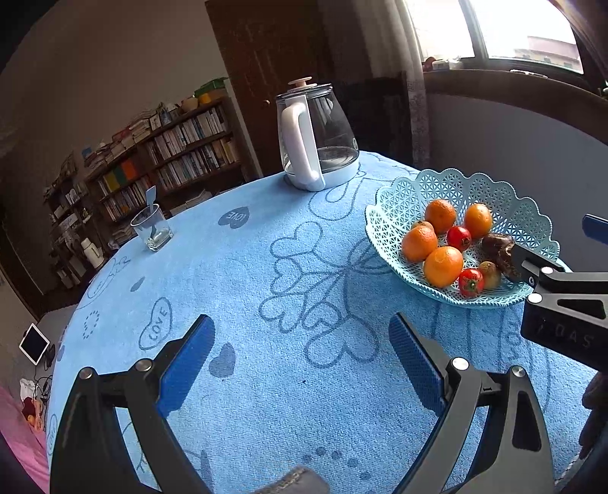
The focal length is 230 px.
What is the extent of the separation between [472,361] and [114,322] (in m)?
0.45

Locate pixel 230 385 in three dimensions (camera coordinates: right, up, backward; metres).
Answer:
(-0.063, -0.120, -0.176)

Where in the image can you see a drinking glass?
(152,228)

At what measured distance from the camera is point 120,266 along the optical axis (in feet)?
1.31

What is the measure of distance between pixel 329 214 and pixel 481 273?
0.22 meters

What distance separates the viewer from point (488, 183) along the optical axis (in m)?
0.22

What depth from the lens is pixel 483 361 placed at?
127mm

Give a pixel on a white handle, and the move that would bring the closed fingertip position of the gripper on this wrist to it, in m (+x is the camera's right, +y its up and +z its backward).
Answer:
[295, 140], offset (-0.008, 0.194, -0.183)

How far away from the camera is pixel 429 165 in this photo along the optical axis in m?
0.99

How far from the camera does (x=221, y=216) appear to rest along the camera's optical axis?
17.27 inches

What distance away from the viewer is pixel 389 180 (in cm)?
37.3

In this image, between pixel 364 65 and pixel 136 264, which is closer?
pixel 136 264

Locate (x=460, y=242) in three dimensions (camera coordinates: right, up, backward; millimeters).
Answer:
(166, 9, -204)

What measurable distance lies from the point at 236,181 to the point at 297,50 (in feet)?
3.97

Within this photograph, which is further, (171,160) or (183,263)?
(171,160)

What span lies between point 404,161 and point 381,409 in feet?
3.87

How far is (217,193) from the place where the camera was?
186.3 centimetres

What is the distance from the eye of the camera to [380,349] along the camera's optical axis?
6.68 inches

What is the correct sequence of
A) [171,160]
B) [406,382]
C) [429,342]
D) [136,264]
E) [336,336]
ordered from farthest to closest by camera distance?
[171,160] → [136,264] → [336,336] → [406,382] → [429,342]

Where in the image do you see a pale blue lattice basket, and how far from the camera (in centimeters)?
(403, 198), 26.7 centimeters
